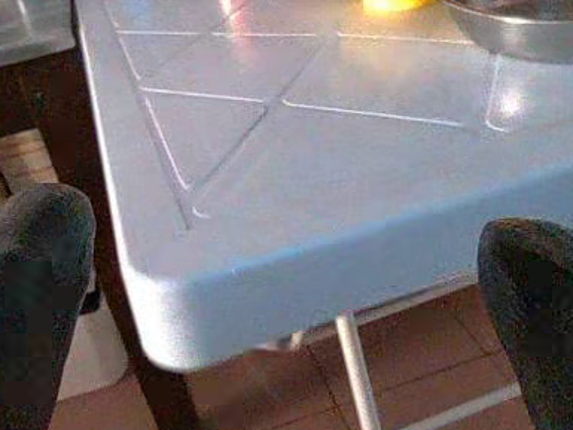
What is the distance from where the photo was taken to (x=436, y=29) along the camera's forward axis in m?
0.399

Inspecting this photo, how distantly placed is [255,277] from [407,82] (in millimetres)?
168

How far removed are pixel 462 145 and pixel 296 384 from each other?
2.867ft

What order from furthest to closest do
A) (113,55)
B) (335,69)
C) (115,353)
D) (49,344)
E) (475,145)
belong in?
1. (115,353)
2. (113,55)
3. (335,69)
4. (475,145)
5. (49,344)

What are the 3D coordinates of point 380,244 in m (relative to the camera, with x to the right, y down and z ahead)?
(0.035, 0.011, 0.234)

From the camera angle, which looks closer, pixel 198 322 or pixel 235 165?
pixel 198 322

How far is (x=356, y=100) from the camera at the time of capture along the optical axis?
1.070 ft

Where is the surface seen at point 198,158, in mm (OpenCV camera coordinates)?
(-43, -28, 295)

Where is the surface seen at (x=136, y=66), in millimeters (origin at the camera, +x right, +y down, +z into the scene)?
(-110, -109, 433)

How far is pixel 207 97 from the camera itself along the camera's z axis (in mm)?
361

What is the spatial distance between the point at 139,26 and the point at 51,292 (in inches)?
19.25

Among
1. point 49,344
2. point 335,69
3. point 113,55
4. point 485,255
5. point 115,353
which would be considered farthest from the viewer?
point 115,353

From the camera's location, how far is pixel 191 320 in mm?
224

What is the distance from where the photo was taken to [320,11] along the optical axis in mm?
476

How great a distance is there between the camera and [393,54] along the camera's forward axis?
0.375 m

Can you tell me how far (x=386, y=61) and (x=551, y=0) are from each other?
0.132m

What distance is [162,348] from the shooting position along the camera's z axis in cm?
23.2

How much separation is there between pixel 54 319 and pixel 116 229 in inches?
6.88

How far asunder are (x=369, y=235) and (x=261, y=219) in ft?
0.142

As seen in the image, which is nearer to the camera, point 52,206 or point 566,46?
point 52,206

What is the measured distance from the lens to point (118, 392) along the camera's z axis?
110.9 centimetres

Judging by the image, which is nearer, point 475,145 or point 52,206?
point 52,206

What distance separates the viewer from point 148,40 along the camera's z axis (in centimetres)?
48.6
